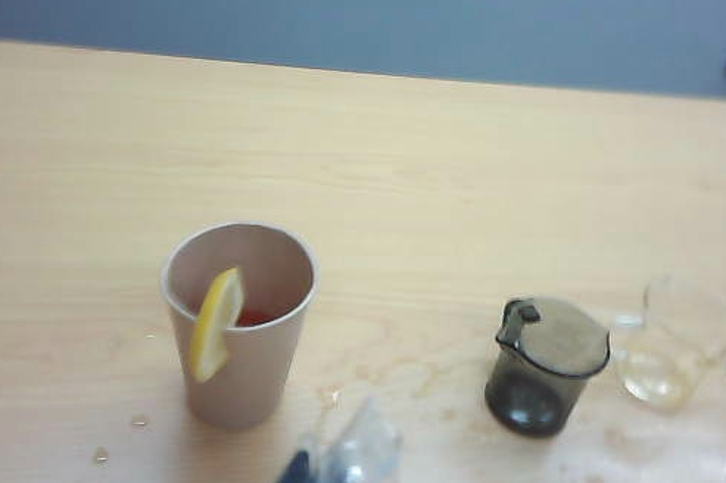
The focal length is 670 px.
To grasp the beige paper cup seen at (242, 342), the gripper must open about 65 millimetres.
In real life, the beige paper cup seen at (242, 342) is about 109 millimetres long.
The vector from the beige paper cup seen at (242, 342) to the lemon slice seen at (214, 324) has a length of 31 millimetres.
